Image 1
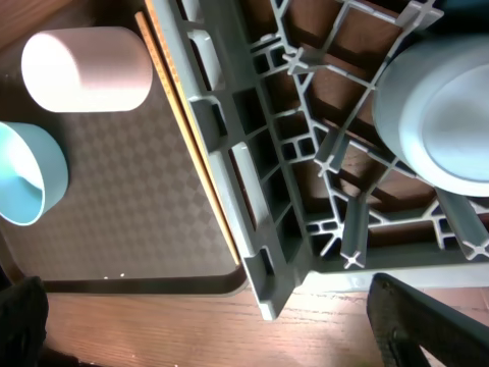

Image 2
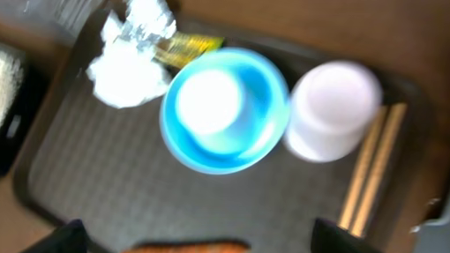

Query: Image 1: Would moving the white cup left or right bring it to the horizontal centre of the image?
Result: right
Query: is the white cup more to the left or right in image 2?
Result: right
